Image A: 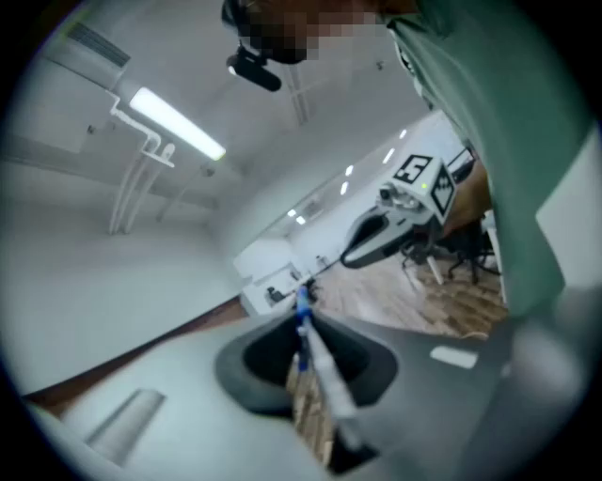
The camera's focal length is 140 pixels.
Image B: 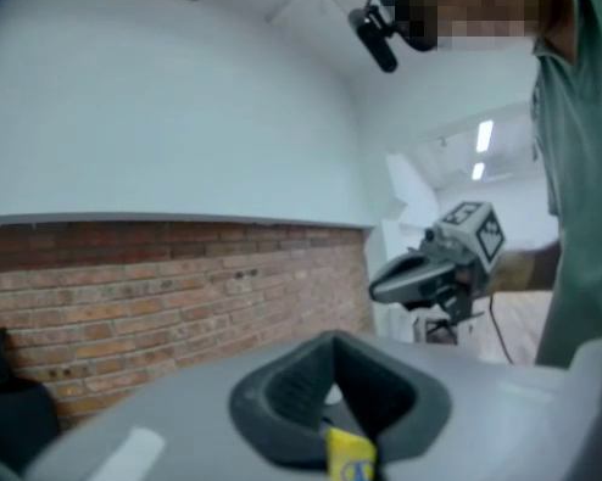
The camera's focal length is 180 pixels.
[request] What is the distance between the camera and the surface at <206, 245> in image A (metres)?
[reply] 2.41 metres.
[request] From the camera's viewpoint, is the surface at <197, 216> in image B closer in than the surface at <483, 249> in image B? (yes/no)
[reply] No.
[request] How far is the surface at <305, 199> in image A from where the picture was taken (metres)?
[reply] 2.42 metres.
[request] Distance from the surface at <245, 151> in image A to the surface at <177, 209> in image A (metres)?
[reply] 1.52 metres.
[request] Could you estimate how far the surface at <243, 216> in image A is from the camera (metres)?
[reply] 2.56 metres.
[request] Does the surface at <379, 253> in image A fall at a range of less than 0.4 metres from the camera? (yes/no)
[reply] Yes.
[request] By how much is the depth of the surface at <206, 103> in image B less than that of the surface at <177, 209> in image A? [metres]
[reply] 1.27 metres.
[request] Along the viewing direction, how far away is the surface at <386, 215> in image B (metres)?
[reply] 1.39 metres.
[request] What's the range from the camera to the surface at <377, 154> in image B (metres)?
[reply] 1.37 metres.
